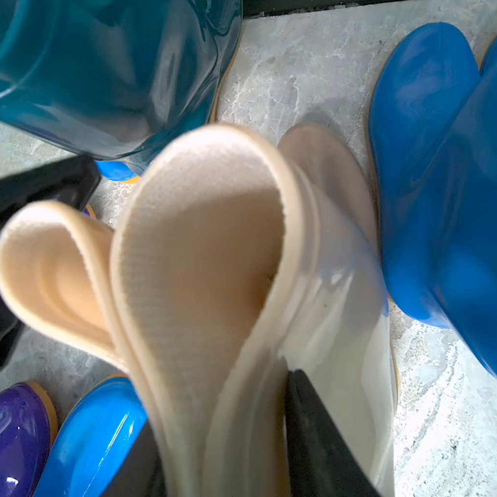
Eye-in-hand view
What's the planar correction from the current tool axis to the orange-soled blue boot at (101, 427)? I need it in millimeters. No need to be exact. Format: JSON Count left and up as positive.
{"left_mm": 111, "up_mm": -196}
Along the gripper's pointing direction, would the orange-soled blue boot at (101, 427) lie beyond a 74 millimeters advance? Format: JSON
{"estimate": true}
